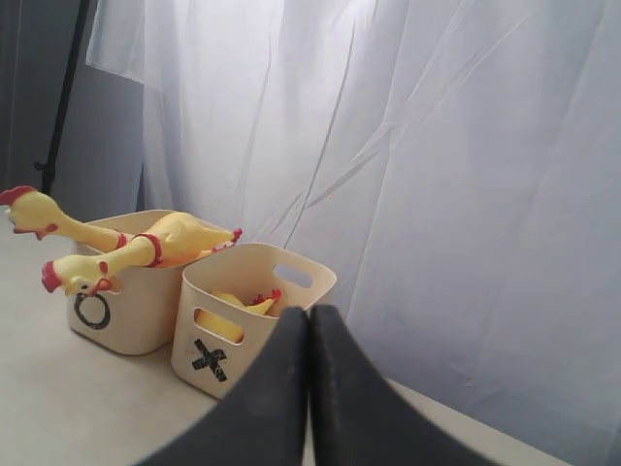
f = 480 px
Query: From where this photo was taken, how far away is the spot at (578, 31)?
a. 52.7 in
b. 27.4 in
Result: b.
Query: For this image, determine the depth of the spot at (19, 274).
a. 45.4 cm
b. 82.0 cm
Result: b.
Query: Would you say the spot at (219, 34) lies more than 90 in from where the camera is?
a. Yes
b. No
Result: b.
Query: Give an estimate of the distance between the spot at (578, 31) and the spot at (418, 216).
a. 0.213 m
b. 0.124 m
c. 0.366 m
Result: c.
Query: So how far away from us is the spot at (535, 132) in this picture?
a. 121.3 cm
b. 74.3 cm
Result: b.
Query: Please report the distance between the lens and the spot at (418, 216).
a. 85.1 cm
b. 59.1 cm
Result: a.
